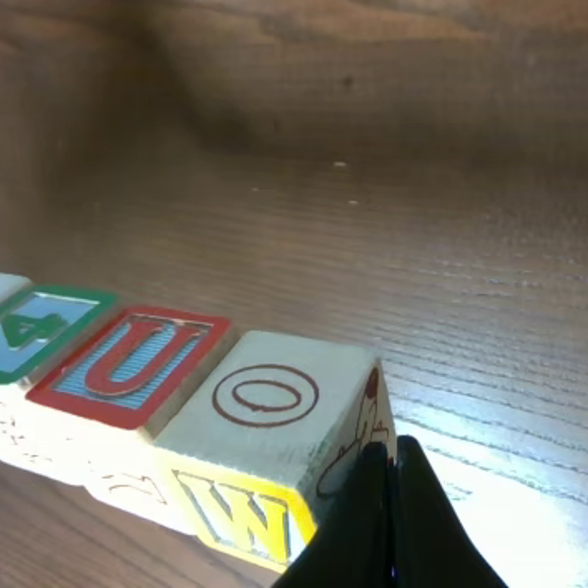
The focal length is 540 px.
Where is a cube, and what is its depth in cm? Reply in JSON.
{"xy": [264, 439], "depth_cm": 8.7}
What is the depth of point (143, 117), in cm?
27.2
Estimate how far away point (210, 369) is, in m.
0.10
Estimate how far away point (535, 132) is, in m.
0.20
